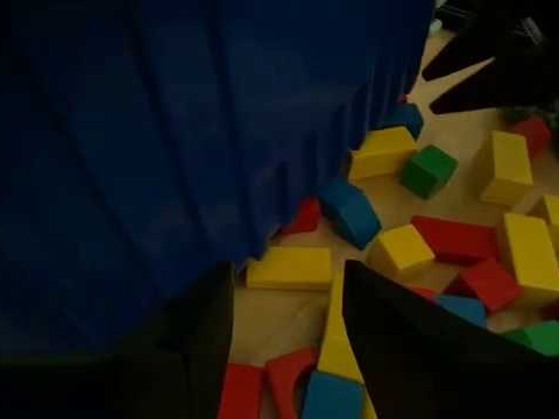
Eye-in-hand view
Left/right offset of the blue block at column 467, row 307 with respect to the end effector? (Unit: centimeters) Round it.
12 centimeters right
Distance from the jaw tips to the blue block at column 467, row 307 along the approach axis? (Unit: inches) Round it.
4 inches
